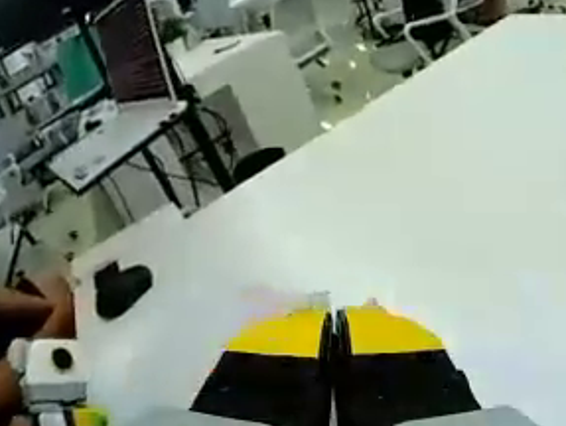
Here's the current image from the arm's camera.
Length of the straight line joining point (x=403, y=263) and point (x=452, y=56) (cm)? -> about 61.2 centimeters
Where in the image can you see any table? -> (x=529, y=255)
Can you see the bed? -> no
